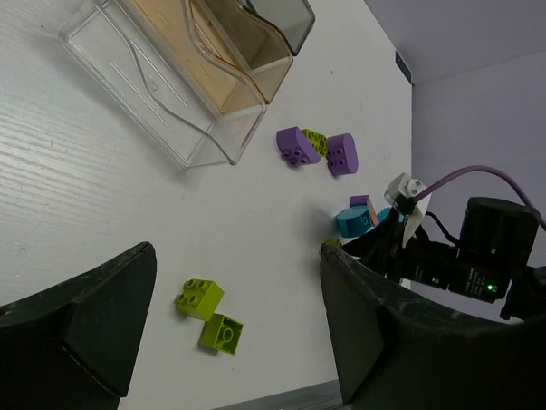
To line the gripper up with the studs-up green brick located at (198, 300), it needs to move 0.040 m to the left.
To grasp the lime green lego located at (317, 140), the jaws have to slide right.
